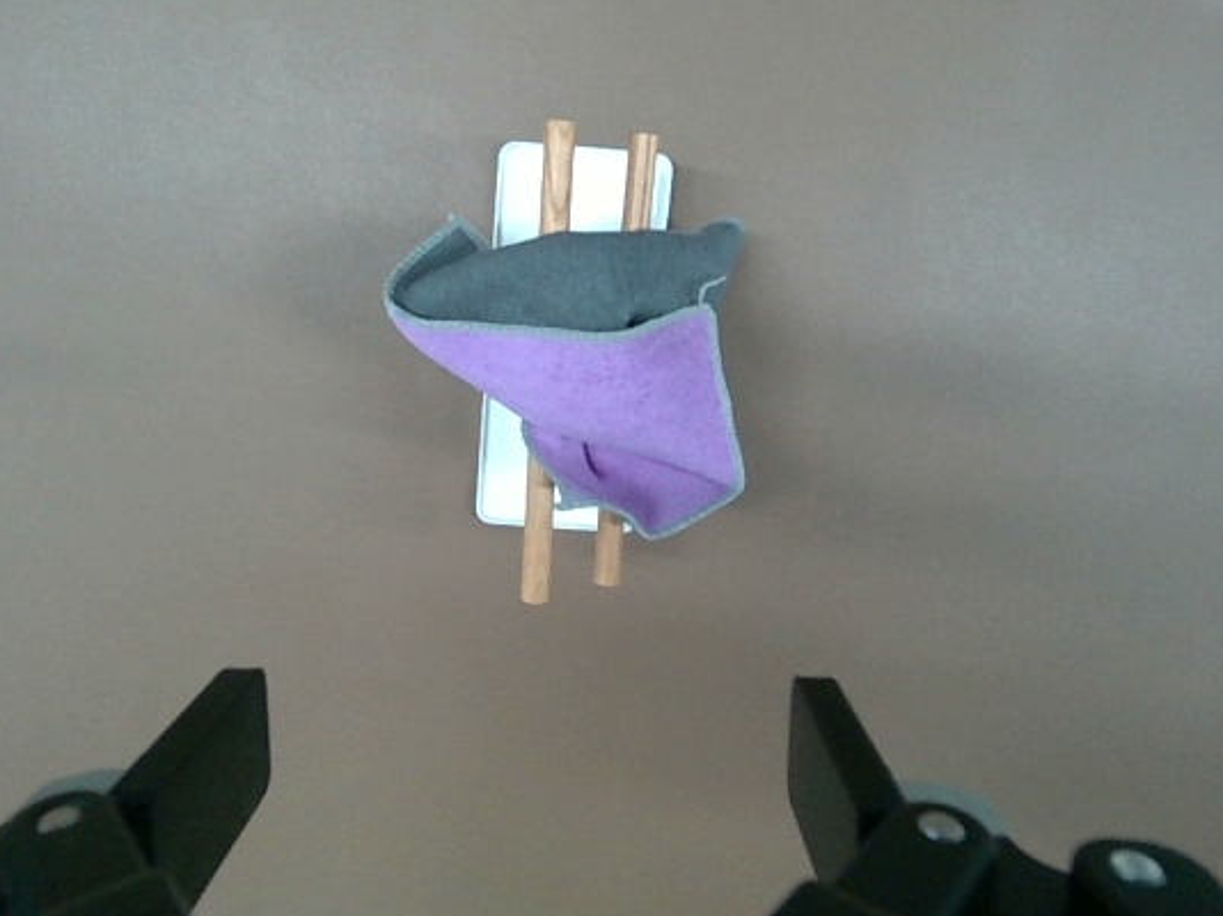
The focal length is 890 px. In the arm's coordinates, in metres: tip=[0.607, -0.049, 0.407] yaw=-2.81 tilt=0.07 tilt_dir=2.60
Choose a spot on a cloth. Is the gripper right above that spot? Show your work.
Cloth: at (587, 330)
Where the gripper would land: (542, 443)
Error right in the image: about 0.022 m
Error up in the image: about 0.056 m
Image right, in the arm's axes = (cos(yaw), sin(yaw)) = (cos(-2.81), sin(-2.81)) = (-0.946, -0.326)
Image up, in the arm's axes = (-sin(yaw), cos(yaw)) = (0.326, -0.946)
Move = error right * image right + error up * image up = 0.022 * (-0.946, -0.326) + 0.056 * (0.326, -0.946) = (-0.003, -0.060) m
Target = tip + move = (0.607, -0.049) + (-0.003, -0.060) = (0.604, -0.109) m
Length of the move = sqrt((-0.003)^2 + (-0.060)^2) = 0.060 m
Lined up (within 0.02 m)? 0.060 >= 0.02, so no
